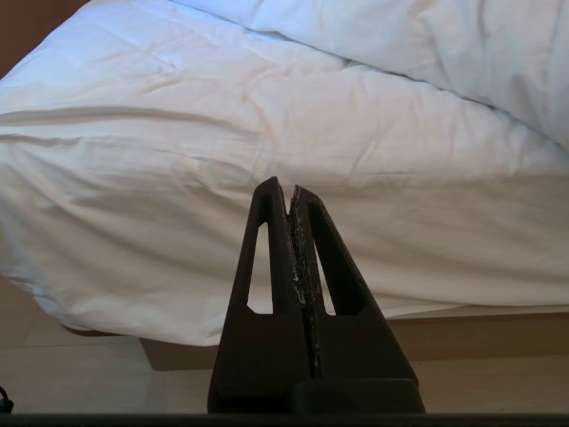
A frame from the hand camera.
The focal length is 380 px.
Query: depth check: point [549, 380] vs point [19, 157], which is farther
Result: Point [549, 380] is further away.
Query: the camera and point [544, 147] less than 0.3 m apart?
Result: no
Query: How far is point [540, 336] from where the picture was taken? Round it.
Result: Roughly 0.80 m.
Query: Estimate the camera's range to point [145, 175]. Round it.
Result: Close to 0.43 m.
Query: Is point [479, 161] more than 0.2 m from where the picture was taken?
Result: yes
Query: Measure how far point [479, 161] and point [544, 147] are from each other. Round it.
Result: ~0.08 m
